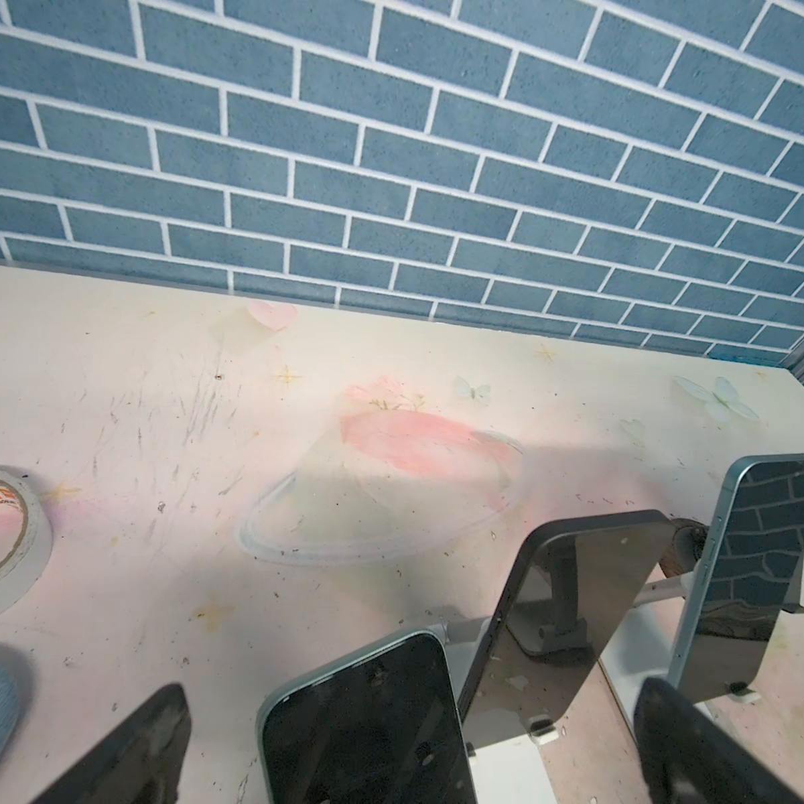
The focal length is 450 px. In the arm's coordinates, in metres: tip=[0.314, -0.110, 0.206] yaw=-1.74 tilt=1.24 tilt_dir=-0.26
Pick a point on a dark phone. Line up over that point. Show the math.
Dark phone: at (583, 562)
Spot straight below the gripper: (343, 776)
Offset right in the image ≈ 0.084 m
Offset up in the image ≈ 0.062 m
Image right, in the arm's axes = (cos(yaw), sin(yaw)) = (cos(-1.74), sin(-1.74)) = (-0.168, -0.986)
Image up, in the arm's axes = (-sin(yaw), cos(yaw)) = (0.986, -0.168)
Move = offset right * image right + offset up * image up = 0.084 * (-0.168, -0.986) + 0.062 * (0.986, -0.168) = (0.047, -0.093) m
Target = tip + move = (0.314, -0.110) + (0.047, -0.093) = (0.361, -0.203) m
Length of the move = sqrt(0.047^2 + (-0.093)^2) = 0.104 m
Lined up before moving (within 0.02 m)? 0.104 >= 0.02, so no
